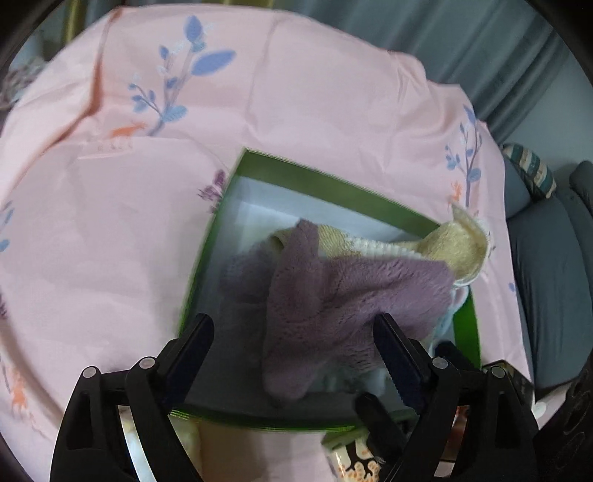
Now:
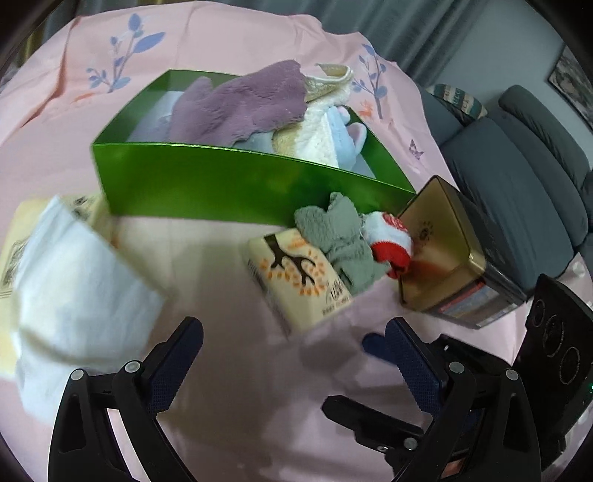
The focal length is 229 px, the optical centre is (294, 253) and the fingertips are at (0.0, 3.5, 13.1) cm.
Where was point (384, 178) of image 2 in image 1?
[462, 348]
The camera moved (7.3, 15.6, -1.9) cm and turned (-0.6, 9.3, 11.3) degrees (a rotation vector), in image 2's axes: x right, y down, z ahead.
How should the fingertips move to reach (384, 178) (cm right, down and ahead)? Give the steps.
In image 1: (462, 348)
Lens distortion: too large to triangulate
Depth by eye ≈ 23.1 cm
Right of the camera ≈ 10.0 cm
Down from the camera ≈ -8.4 cm
From the fingertips = (right, down, depth) − fingertips = (10.0, -8.4, 23.1) − (0.0, 3.5, 13.1) = (10.0, -11.9, 10.0) cm
Would the fingertips close on that exact spot? no
